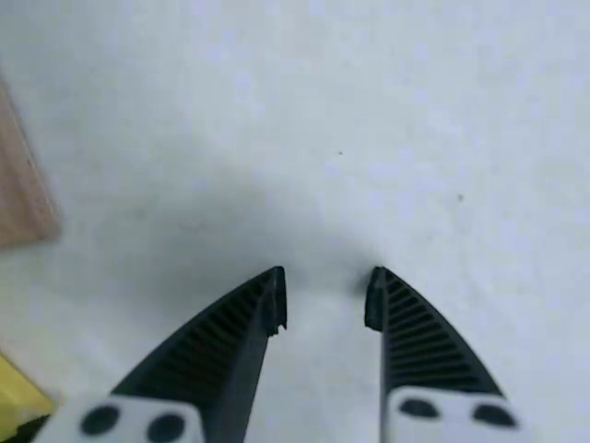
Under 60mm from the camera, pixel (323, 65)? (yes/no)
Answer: no
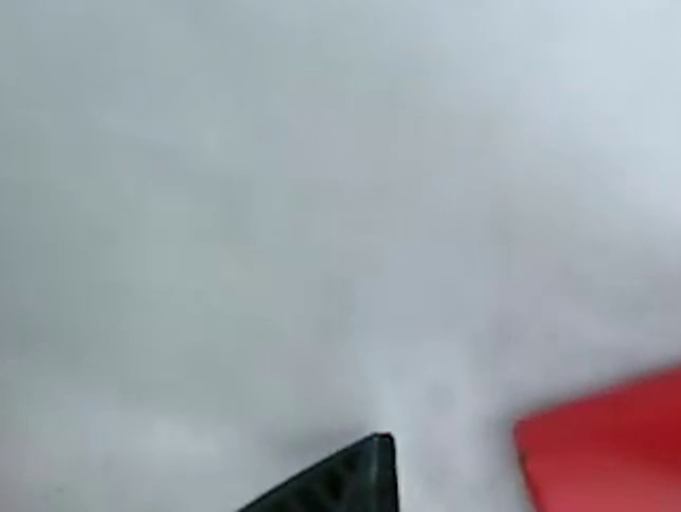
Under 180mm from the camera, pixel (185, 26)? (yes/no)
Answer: yes
